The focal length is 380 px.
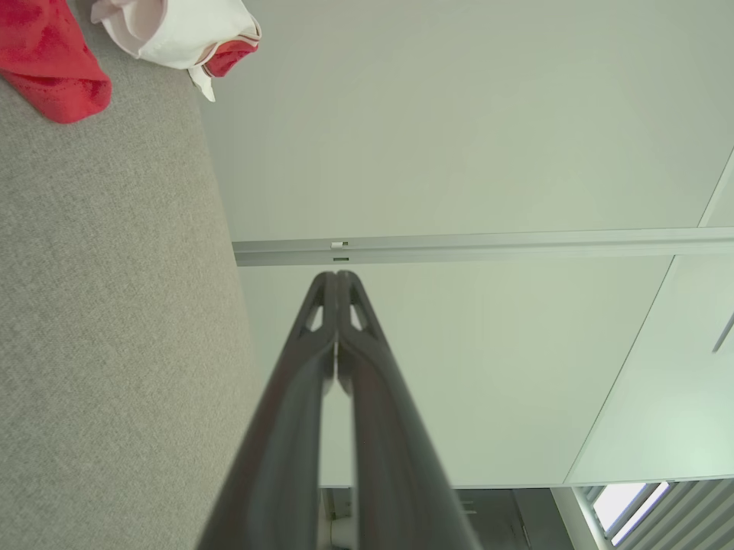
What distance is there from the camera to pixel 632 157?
0.740 metres

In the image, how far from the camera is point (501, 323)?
0.972 meters

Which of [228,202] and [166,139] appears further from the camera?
[228,202]

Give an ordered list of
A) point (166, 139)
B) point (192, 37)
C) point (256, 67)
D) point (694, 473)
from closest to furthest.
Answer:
point (192, 37)
point (166, 139)
point (256, 67)
point (694, 473)

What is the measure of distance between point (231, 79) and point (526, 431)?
1.257m

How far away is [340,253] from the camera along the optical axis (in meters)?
0.831

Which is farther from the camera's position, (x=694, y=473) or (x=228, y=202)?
(x=694, y=473)

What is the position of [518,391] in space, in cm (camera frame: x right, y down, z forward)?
(42.4, 32.8, 111.8)

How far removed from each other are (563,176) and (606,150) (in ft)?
0.268

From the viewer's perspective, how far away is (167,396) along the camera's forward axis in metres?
0.262

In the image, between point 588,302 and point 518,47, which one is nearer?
point 518,47

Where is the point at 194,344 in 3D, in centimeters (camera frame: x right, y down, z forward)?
(-14.7, 6.0, 30.8)

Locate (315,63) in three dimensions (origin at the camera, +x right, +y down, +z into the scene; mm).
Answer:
(-85, -357, 609)

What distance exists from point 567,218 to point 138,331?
0.818 m

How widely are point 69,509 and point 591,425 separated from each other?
1378 millimetres

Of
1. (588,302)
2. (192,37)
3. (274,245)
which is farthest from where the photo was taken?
(588,302)

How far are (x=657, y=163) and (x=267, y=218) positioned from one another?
2.504ft

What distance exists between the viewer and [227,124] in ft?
2.149

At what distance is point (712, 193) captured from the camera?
2.587ft

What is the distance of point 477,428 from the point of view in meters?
1.211

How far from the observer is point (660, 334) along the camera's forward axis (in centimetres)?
102.0

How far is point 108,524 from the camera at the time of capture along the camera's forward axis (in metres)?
0.196

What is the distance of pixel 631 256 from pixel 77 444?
101.6 cm
